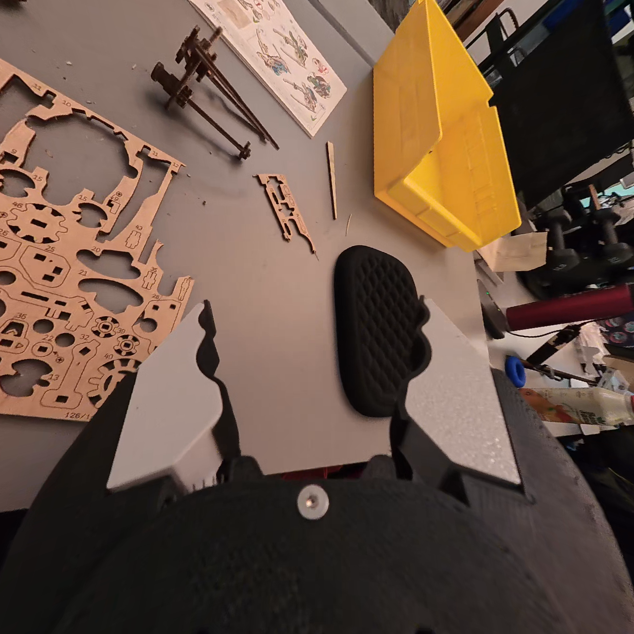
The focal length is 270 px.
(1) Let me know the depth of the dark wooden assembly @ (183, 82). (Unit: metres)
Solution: The camera is 0.188 metres from the dark wooden assembly @ (183, 82).
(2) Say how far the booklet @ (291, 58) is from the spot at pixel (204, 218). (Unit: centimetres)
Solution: Roughly 25.8 centimetres.
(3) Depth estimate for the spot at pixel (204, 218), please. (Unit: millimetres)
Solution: Around 208 millimetres.
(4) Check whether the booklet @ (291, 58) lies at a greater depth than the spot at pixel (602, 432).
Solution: Nope.
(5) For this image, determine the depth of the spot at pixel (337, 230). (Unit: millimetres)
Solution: The spot at pixel (337, 230) sits about 299 millimetres away.
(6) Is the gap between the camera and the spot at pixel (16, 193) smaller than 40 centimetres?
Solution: Yep.
